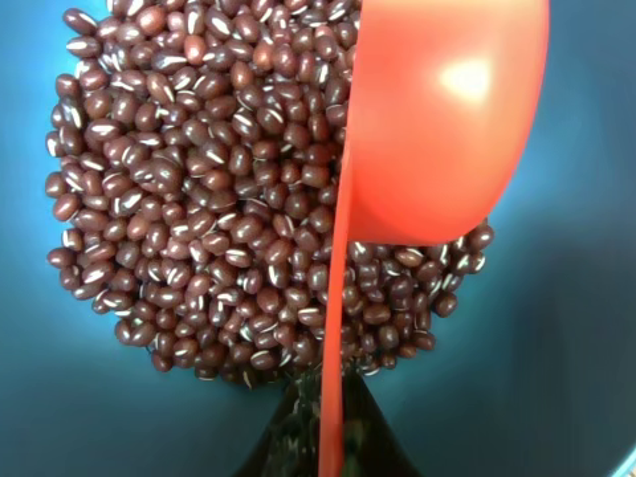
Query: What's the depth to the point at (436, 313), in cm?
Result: 12.6 cm or so.
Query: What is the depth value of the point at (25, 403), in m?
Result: Somewhere near 0.097 m.
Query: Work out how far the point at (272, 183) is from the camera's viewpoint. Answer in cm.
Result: It's about 11.0 cm away.
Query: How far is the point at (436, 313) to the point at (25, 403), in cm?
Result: Looks like 10.4 cm.
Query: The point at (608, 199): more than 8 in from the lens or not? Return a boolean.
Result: False
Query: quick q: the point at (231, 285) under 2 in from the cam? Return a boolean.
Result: False
